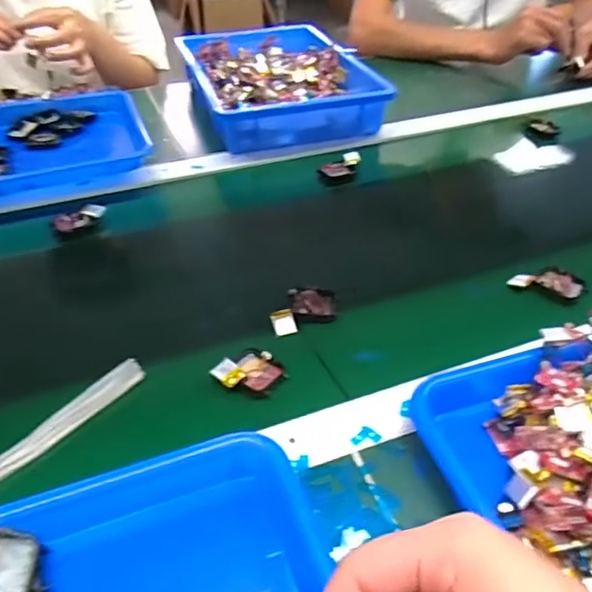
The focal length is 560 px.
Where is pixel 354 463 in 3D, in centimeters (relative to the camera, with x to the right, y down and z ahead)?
(4.1, 11.7, 38.8)

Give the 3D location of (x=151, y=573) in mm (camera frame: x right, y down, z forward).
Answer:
(-88, 169, 340)

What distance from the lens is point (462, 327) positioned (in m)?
0.51

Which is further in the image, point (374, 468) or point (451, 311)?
point (451, 311)

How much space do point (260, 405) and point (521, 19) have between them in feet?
2.58

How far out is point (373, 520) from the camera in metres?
0.36

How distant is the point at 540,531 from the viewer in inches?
12.67

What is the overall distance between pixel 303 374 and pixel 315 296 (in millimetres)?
90

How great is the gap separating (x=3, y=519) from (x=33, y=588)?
42mm

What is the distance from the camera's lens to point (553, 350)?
1.365 feet

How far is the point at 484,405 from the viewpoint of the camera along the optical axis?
420mm

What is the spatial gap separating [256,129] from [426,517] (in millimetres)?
513

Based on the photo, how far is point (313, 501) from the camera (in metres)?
0.37

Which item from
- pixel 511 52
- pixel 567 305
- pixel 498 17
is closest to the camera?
pixel 567 305

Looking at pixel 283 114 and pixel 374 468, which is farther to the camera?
pixel 283 114

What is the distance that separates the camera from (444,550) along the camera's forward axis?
19.2 centimetres

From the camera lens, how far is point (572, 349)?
1.386 ft

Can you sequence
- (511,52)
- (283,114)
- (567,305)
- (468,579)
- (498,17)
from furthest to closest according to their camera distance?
1. (498,17)
2. (511,52)
3. (283,114)
4. (567,305)
5. (468,579)

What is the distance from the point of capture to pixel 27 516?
0.32 meters

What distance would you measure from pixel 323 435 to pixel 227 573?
4.36 inches

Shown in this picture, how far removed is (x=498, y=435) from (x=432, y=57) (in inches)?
31.23

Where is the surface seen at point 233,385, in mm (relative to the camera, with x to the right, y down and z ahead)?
(-48, 68, 426)

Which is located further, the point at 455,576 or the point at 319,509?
the point at 319,509
